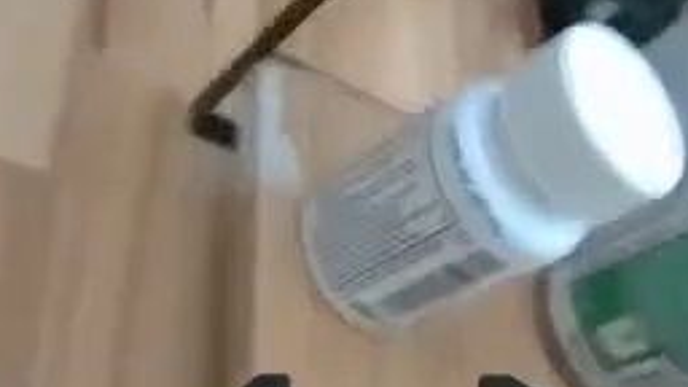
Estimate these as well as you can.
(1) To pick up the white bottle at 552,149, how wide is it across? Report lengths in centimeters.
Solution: approx. 4.6 centimeters
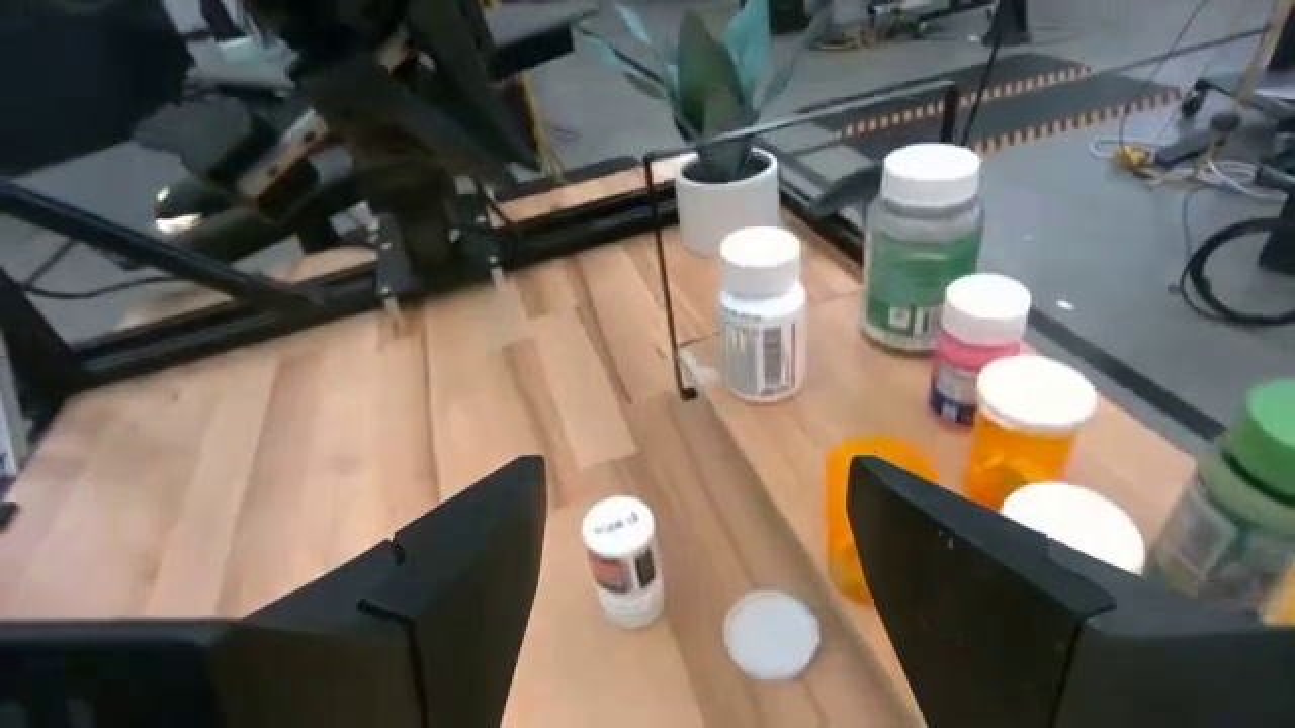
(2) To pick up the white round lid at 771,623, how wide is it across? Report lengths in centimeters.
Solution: approx. 4.5 centimeters
